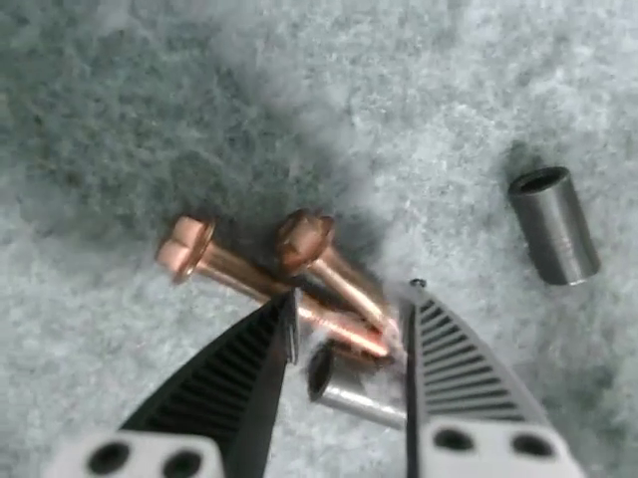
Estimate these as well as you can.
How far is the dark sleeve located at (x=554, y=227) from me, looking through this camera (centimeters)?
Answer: Looking through the camera, the dark sleeve located at (x=554, y=227) is about 13.2 centimeters away.
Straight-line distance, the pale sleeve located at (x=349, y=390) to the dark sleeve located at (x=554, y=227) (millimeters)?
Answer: Going straight from the pale sleeve located at (x=349, y=390) to the dark sleeve located at (x=554, y=227) covers 77 millimeters.
